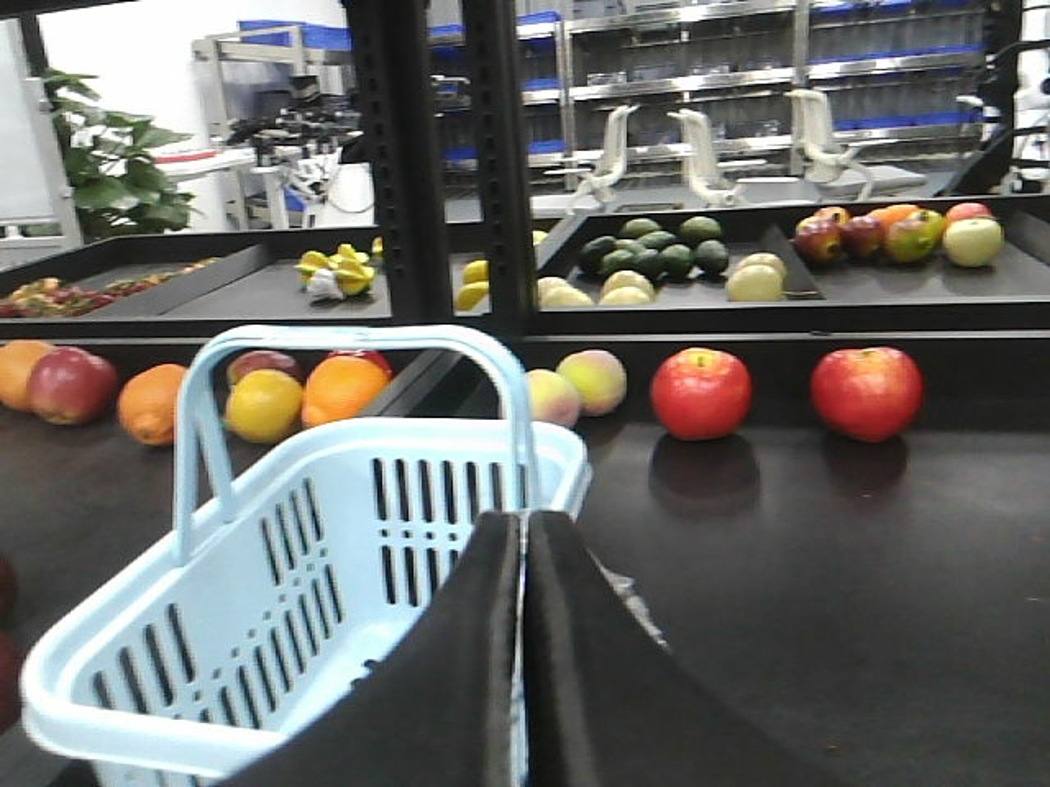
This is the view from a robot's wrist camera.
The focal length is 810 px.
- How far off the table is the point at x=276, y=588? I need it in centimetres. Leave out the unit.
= 8.7
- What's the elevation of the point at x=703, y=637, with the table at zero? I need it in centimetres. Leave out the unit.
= 0.0
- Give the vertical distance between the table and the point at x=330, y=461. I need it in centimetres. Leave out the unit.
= 13.5
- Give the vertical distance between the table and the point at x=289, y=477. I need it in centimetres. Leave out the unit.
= 14.0
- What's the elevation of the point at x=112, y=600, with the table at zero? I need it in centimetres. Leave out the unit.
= 15.1
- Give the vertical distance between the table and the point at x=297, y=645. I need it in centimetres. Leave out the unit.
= 4.1
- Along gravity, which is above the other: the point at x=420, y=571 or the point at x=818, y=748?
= point at x=420, y=571
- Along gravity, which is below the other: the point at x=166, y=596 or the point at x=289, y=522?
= point at x=289, y=522
